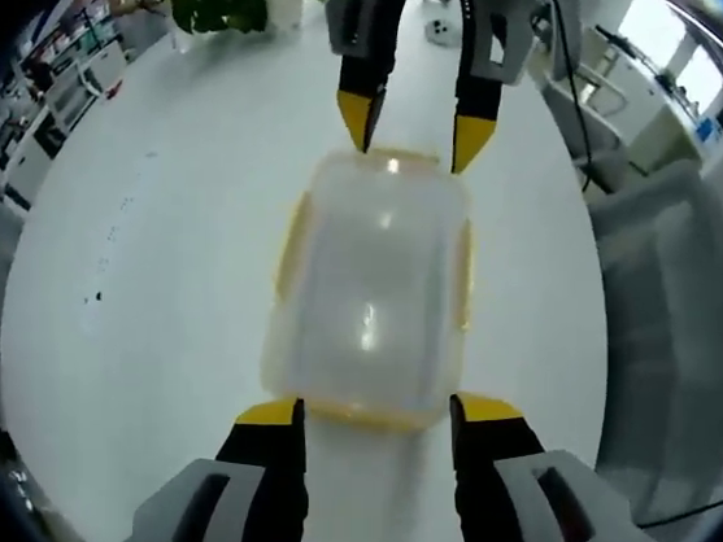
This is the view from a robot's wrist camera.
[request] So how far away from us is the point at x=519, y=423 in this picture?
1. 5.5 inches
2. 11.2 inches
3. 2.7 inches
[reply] 3
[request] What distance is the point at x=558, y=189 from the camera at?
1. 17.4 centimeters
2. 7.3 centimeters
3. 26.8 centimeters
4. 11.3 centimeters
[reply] 3
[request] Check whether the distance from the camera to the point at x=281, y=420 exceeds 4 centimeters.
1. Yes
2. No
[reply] 1
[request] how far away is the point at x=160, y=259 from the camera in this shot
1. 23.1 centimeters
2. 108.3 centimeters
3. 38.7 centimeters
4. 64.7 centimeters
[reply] 1
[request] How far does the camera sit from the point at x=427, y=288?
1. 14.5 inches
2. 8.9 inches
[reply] 2
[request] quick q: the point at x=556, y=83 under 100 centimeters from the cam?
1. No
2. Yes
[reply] 2
